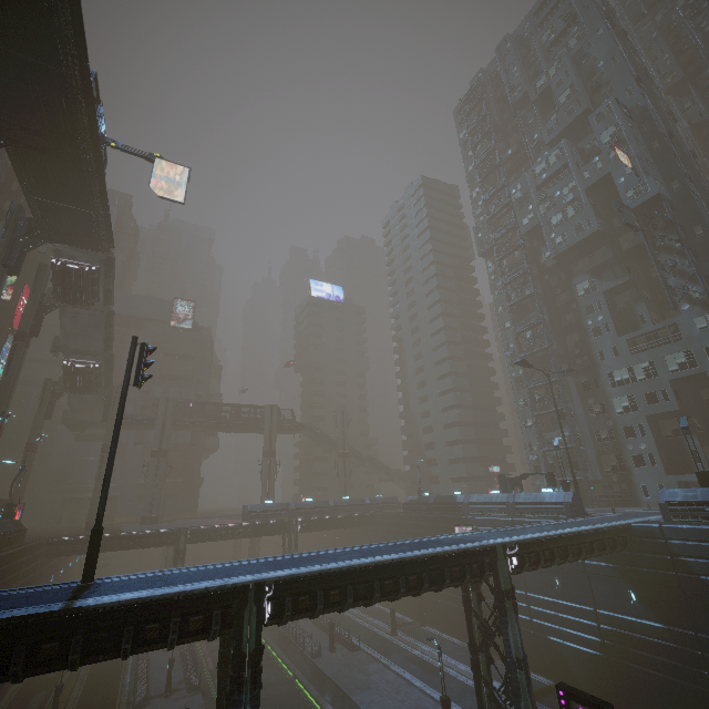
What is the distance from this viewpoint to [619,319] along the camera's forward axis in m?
42.0

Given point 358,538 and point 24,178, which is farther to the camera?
point 358,538

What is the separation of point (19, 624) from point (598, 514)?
38.2 metres

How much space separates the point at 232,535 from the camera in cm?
4428

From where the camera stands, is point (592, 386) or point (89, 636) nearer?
point (89, 636)

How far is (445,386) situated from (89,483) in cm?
6351

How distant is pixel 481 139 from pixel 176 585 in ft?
239

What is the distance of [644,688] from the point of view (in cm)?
2359

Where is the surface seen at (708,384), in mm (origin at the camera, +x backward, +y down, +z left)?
(-36594, 3145, -36537)

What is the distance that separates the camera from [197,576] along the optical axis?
1377cm

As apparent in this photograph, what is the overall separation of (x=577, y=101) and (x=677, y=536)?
173 ft

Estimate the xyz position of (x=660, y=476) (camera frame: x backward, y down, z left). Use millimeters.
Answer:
(-35469, 12248, -30647)

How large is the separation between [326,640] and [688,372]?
46533mm

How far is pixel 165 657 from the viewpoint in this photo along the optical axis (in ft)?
120

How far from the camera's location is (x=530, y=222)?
49844 millimetres

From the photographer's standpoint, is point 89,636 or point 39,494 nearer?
point 89,636

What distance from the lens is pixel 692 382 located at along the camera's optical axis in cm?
3741

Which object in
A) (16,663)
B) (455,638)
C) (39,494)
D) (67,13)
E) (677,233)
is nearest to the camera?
(16,663)

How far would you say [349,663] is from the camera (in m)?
33.4

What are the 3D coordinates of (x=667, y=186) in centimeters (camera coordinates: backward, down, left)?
(-3828, -1812, -3380)

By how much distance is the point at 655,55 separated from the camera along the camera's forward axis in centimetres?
6269

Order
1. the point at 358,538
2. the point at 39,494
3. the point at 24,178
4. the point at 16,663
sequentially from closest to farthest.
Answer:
the point at 16,663
the point at 24,178
the point at 358,538
the point at 39,494

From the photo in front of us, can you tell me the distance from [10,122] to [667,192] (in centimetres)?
5728
